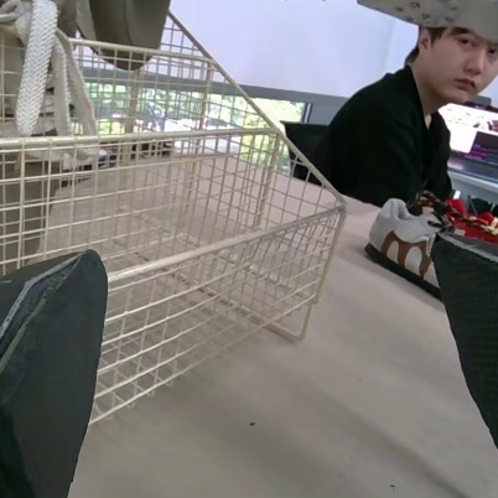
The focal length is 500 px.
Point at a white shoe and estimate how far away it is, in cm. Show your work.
Location: (403, 235)
Opposite edges: (397, 274), (431, 213)
Size in the image = √((431 - 397)² + (274 - 213)²) = 70 px
Actual size ≈ 7.1 cm
Depth = focal length × actual size / size in the image = 500 × 7.1 / 70 = 50.7 cm
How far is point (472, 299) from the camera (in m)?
0.085
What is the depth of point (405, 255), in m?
0.508
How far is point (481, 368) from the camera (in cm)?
8.3
